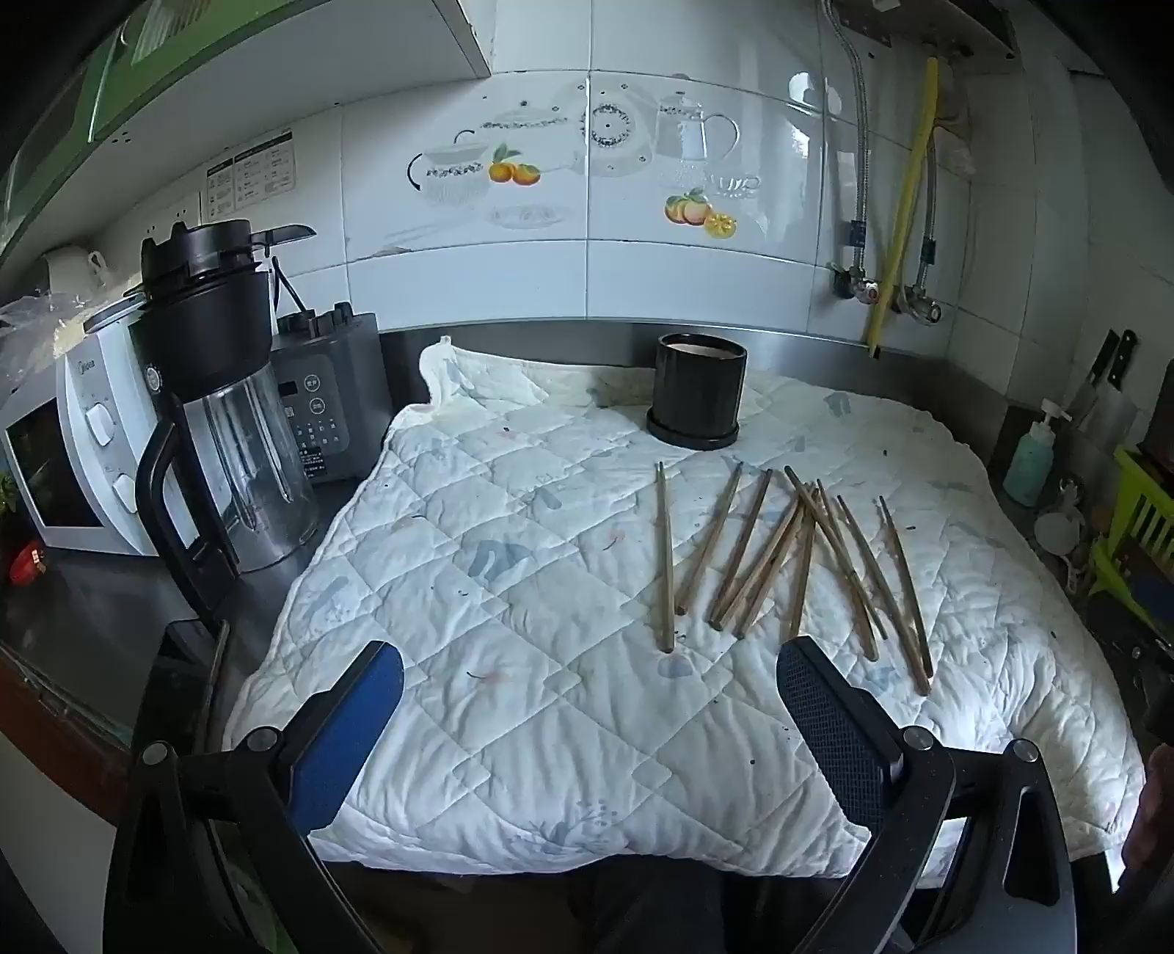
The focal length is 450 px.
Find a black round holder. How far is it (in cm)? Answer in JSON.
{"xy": [698, 369], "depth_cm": 45.6}
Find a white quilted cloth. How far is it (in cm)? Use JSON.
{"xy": [544, 740], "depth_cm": 22.5}
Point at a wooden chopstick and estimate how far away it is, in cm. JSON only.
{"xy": [687, 597], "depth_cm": 31.3}
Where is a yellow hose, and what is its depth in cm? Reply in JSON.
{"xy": [902, 210], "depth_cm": 42.2}
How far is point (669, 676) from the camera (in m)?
0.259
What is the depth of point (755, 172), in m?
0.454
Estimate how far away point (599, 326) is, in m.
0.558
